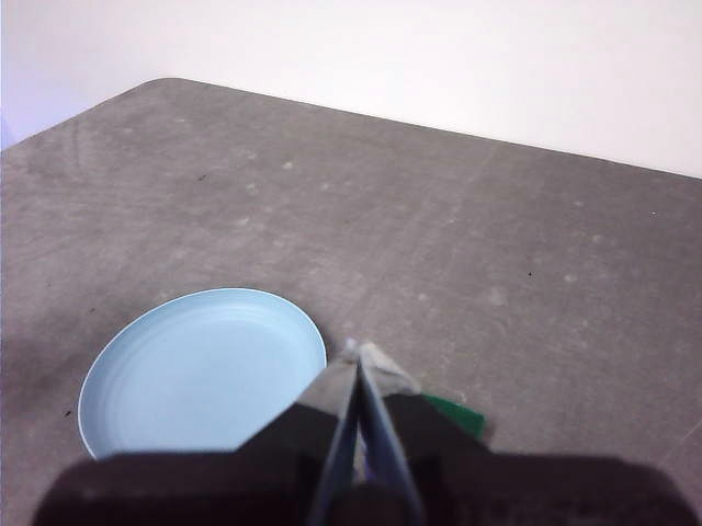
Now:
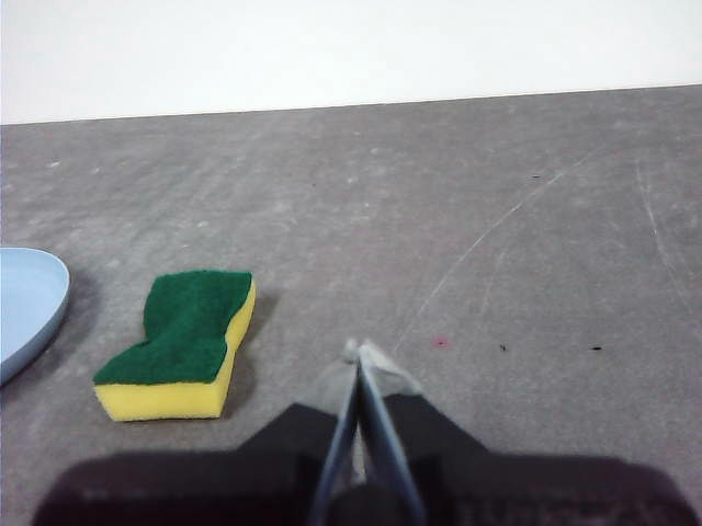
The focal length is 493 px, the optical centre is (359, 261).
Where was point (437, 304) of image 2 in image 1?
hidden
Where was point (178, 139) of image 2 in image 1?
[396, 161]
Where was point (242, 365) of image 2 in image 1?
hidden
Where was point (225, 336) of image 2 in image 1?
hidden
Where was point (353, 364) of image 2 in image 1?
on the gripper
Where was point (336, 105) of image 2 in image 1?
[556, 149]
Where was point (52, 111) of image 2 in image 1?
[282, 88]
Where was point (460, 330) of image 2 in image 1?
out of view
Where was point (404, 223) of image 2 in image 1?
[623, 365]
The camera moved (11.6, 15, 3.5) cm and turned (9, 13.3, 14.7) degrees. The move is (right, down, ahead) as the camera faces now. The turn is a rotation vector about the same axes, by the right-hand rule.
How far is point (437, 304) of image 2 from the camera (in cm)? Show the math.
In image 1: hidden, so can't triangulate
Estimated depth: about 34.0 cm
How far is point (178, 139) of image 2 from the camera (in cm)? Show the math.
In image 1: (396, 161)
Lens distortion: small
Corrected for the turn = (396, 161) rotated by (-9, -13.3, -14.7) degrees = (266, 247)
Parallax in y = 247 - 139 = 108 px
Pixels from centre = 247 - 261 = -14 px
Depth = (focal length * move down - pixels from centre * move ahead) / parallax = (493 * 15 - (-14) * 3.5) / 108 = (7395 - (-49)) / 108 = 7444 / 108 = 68.9 cm
